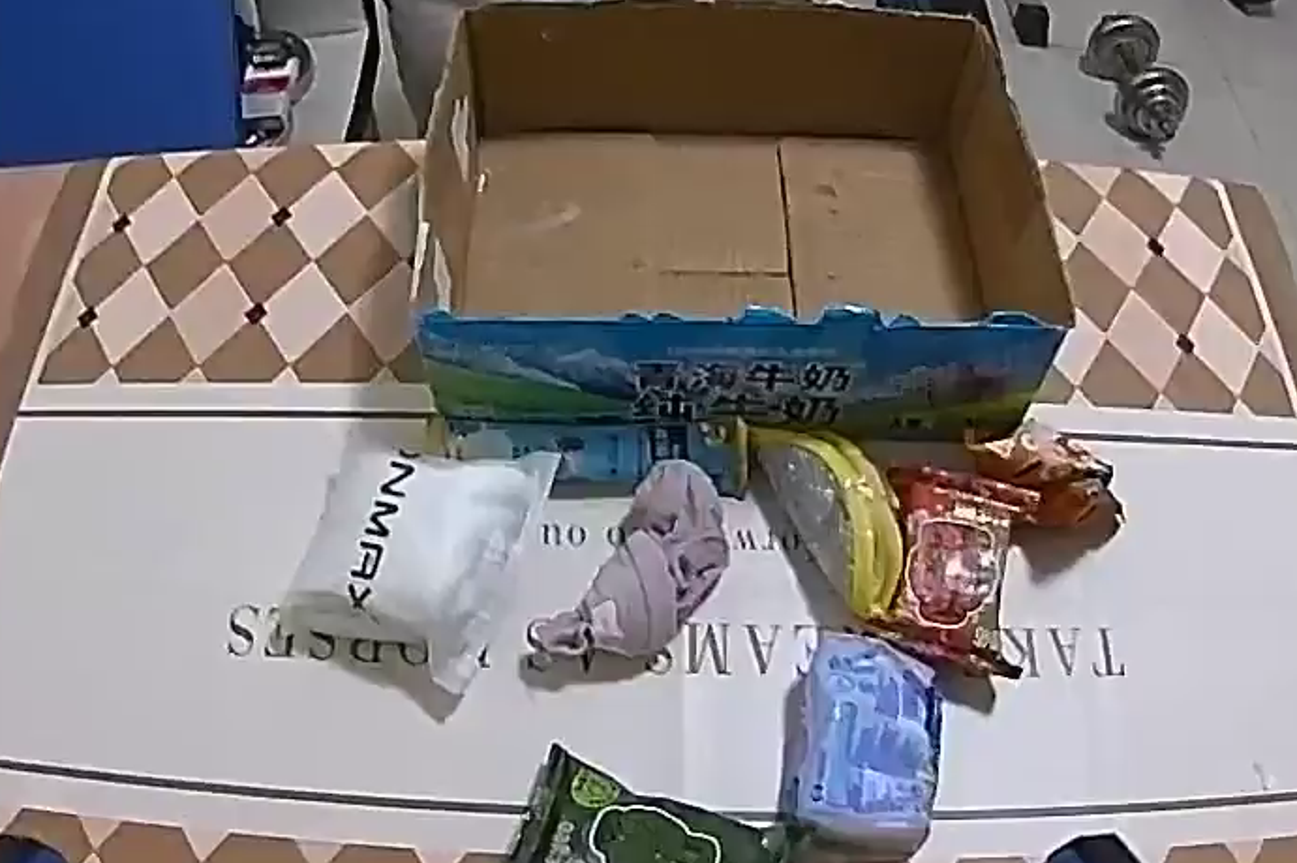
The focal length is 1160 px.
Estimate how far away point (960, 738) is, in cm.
52.6
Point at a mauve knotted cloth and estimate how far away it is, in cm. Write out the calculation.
Location: (648, 582)
Edges: (580, 662), (715, 486)
Span in pixels = sqrt((715 - 580)**2 + (662 - 486)**2) = 222 px
True span ~ 10.6 cm
Depth = focal length * true span / span in pixels = 1160 * 10.6 / 222 = 55.4 cm
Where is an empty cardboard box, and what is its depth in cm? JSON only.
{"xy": [742, 169], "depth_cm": 70.7}
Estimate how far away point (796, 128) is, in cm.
71.2
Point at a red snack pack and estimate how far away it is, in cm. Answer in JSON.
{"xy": [952, 573], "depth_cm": 53.5}
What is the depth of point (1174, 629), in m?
0.55
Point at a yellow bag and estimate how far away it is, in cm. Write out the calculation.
Location: (845, 516)
Edges: (779, 428), (895, 594)
Span in pixels = sqrt((895 - 779)**2 + (594 - 428)**2) = 203 px
True span ~ 10.2 cm
Depth = focal length * true span / span in pixels = 1160 * 10.2 / 203 = 58.3 cm
